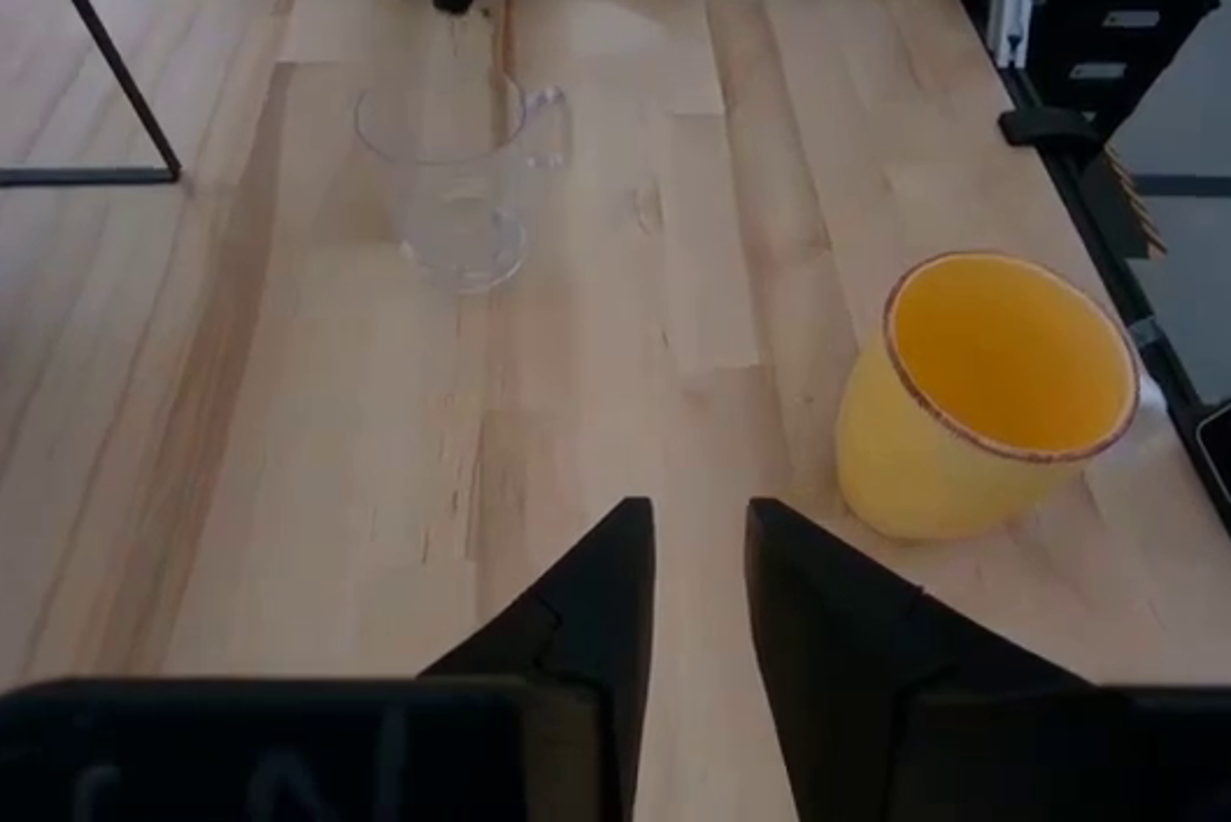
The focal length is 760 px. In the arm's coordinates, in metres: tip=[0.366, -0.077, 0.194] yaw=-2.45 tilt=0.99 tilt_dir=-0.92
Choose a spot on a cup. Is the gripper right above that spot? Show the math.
Cup: pixel (997, 380)
Where the gripper would land: (639, 794)
Offset right in the image ≈ 0.141 m
Offset up in the image ≈ 0.142 m
Image right, in the arm's axes = (cos(yaw), sin(yaw)) = (cos(-2.45), sin(-2.45)) = (-0.770, -0.638)
Image up, in the arm's axes = (-sin(yaw), cos(yaw)) = (0.638, -0.770)
Move = offset right × image right + offset up × image up = 0.141 × (-0.770, -0.638) + 0.142 × (0.638, -0.770) = (-0.018, -0.199) m
New position = tip + move = (0.366, -0.077) + (-0.018, -0.199) = (0.348, -0.276) m
Length of the move = √((-0.018)² + (-0.199)²) = 0.200 m
Lined up (within 0.02 m)? 0.200 ≥ 0.02, so no
